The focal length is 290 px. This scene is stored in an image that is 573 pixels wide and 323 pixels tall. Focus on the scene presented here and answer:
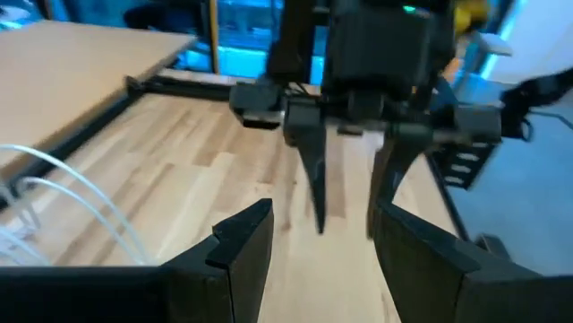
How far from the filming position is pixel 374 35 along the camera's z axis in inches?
5.89

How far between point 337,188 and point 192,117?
0.42 metres

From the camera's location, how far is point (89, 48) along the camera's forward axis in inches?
45.86

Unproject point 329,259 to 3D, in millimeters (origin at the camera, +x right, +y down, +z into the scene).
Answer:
(59, 140, 428)

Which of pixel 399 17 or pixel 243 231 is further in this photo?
pixel 399 17

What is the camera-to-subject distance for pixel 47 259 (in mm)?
392

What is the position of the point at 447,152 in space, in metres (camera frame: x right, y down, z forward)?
(0.451, -0.033, 0.822)

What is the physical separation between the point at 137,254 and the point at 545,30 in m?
3.99

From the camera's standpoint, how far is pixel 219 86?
0.85 metres

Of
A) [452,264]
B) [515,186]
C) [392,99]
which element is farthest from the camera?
[515,186]

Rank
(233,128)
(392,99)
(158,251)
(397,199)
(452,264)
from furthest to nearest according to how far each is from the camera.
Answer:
(233,128) → (397,199) → (158,251) → (392,99) → (452,264)

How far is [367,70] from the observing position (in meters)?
0.16

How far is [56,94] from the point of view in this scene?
0.81 metres

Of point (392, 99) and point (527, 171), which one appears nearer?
point (392, 99)

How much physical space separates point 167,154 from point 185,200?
0.15 m

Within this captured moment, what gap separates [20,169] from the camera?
1.697 feet

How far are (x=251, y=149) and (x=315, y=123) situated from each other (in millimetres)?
455

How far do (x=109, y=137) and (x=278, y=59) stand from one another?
1.387 feet

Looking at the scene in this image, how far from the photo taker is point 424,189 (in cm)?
58.3

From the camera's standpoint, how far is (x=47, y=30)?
1.31 metres

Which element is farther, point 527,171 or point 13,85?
point 527,171

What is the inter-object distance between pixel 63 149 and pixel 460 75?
5.863ft

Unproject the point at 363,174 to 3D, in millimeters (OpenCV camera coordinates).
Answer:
(152, 21, 599)
